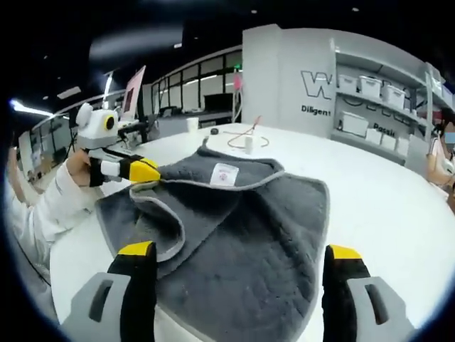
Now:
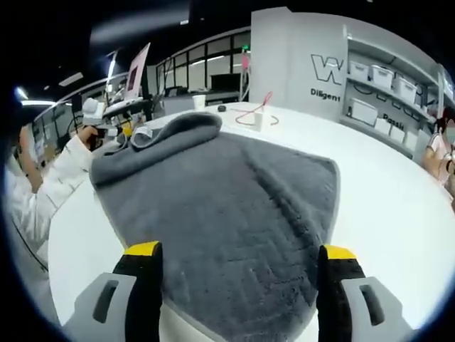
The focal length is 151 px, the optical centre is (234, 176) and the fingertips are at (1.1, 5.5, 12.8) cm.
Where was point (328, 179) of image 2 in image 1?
[318, 200]
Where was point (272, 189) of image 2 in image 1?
[264, 213]
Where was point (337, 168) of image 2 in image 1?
[327, 189]
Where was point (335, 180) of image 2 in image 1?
[325, 201]
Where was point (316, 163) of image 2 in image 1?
[306, 185]
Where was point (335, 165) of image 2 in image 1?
[325, 186]
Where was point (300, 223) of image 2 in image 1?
[291, 244]
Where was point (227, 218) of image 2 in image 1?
[223, 240]
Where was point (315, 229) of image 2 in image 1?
[305, 248]
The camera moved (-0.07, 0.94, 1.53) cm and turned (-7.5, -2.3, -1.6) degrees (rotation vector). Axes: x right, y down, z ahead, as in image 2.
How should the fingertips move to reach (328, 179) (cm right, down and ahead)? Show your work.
In image 1: (318, 200)
Lens distortion: too large to triangulate
Estimated depth ≈ 22.0 cm
Right of the camera ≈ 16.0 cm
Down from the camera ≈ 0.4 cm
From the fingertips = (right, down, depth) − fingertips = (16.0, 0.4, 22.0) − (1.1, 5.5, 12.8) = (14.9, -5.1, 9.2) cm
Between the fingers? no
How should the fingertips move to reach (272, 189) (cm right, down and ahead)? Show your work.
In image 1: (264, 213)
Lens distortion: small
Corrected for the turn = (264, 213) rotated by (7.5, 2.3, 1.6) degrees = (269, 194)
Disparity in y = 194 − 189 = 5 px, too small to triangulate
Estimated depth ≈ 20.3 cm
Right of the camera ≈ 5.3 cm
Down from the camera ≈ 1.8 cm
From the fingertips = (right, down, depth) − fingertips = (5.3, 1.8, 20.3) − (1.1, 5.5, 12.8) = (4.2, -3.7, 7.5) cm
Between the fingers? no
